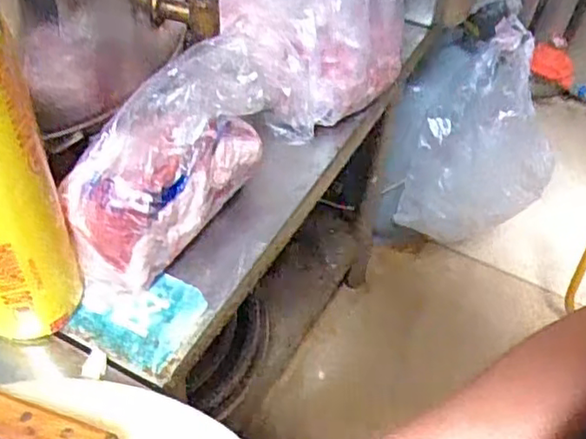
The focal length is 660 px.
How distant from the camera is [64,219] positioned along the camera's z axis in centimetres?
53.3

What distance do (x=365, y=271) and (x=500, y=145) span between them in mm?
449

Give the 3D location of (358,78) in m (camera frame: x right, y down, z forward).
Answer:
(0.071, -0.154, 0.725)

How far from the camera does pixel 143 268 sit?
564mm

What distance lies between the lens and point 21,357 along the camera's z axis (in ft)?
1.943

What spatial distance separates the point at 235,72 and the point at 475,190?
2.515 ft

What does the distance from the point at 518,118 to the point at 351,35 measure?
56.2cm

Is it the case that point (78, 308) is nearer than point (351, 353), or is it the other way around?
point (78, 308)

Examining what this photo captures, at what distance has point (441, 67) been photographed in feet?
3.773

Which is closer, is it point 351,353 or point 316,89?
point 316,89

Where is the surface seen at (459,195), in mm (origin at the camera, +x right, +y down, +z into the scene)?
(317, -45, 1257)

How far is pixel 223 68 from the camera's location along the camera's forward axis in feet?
1.934

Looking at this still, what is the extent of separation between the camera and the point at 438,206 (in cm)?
128.0

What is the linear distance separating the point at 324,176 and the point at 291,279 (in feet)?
2.356

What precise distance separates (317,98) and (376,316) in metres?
0.938

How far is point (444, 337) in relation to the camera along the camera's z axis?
1.596 meters

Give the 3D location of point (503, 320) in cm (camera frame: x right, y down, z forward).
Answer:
(51.7, 24.8, 161.5)

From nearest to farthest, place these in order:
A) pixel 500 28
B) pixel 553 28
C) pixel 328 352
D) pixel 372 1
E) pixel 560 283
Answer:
pixel 372 1, pixel 500 28, pixel 553 28, pixel 328 352, pixel 560 283

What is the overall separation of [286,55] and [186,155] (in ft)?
0.552

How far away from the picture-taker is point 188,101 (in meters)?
0.579

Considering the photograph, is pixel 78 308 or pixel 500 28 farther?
pixel 500 28

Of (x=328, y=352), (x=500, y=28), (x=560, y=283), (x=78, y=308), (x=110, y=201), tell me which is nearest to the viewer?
(x=110, y=201)

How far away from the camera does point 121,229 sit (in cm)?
52.1
